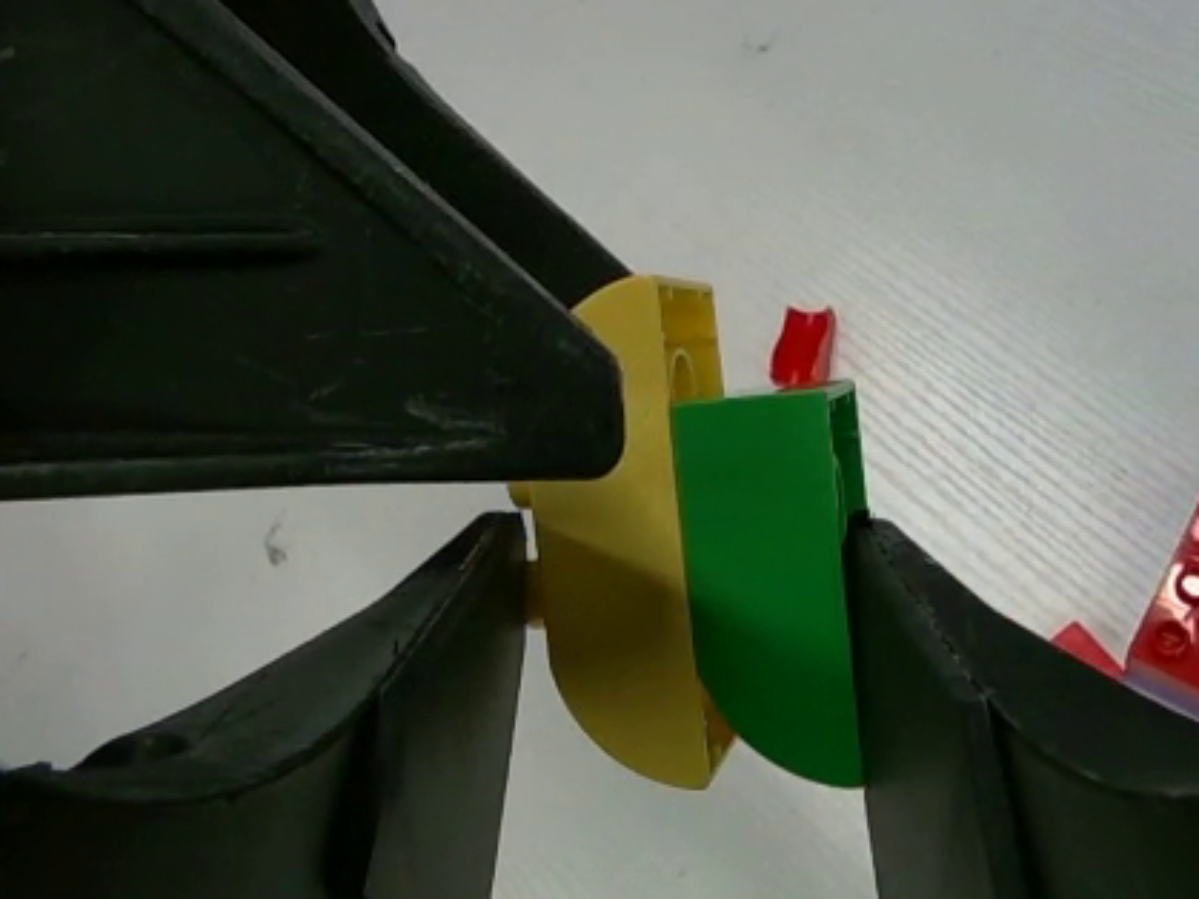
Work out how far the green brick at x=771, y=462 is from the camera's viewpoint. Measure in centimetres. Depth: 13.3 centimetres.
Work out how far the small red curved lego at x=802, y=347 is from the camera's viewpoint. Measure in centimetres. Depth: 37.8 centimetres.
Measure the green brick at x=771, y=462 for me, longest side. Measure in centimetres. It's about 4.6 centimetres long.
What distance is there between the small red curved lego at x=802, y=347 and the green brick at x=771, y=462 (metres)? ~0.248 metres
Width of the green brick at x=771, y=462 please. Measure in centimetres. The green brick at x=771, y=462: about 1.8 centimetres.
